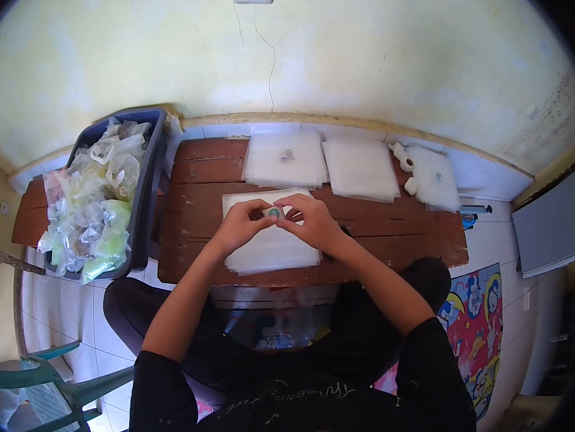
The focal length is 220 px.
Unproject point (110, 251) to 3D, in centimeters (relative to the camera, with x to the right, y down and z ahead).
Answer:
(-34.4, 6.6, 32.4)

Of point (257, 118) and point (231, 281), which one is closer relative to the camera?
point (231, 281)

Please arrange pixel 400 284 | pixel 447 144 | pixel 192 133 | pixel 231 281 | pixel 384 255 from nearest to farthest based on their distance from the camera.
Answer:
pixel 400 284, pixel 231 281, pixel 384 255, pixel 192 133, pixel 447 144

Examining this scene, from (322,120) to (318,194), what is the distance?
24.0 cm

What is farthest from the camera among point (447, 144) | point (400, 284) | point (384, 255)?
point (447, 144)

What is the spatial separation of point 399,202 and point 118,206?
0.74 metres

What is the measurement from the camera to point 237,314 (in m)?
0.72

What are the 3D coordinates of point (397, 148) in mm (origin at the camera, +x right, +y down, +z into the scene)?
(371, -226, 650)

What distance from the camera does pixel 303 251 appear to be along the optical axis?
0.52 m

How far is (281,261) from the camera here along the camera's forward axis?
50.9cm

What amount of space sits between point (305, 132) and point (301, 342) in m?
0.71

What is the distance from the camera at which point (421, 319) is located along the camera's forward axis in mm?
301

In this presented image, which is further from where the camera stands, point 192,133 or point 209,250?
point 192,133

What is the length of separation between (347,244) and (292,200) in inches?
4.95

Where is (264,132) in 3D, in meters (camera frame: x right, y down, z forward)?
(-0.066, -0.249, 0.622)

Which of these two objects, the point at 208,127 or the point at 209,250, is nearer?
the point at 209,250

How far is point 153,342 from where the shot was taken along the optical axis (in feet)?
0.82

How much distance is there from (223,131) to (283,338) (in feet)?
2.38

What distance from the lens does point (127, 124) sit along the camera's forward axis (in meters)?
0.50

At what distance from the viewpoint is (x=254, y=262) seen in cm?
50.1

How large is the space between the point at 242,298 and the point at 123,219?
51.3cm

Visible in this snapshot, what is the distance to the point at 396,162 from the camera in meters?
0.66

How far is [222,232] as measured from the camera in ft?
1.13
